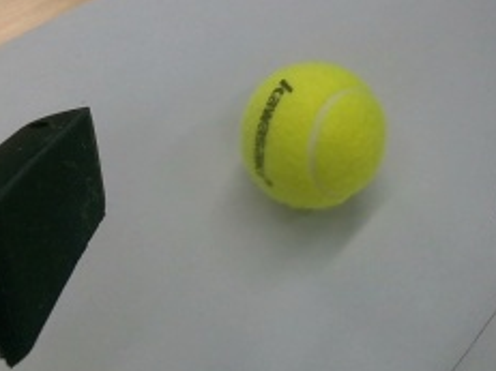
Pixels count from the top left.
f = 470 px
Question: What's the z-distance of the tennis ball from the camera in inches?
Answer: 7 in

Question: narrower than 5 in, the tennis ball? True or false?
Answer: True

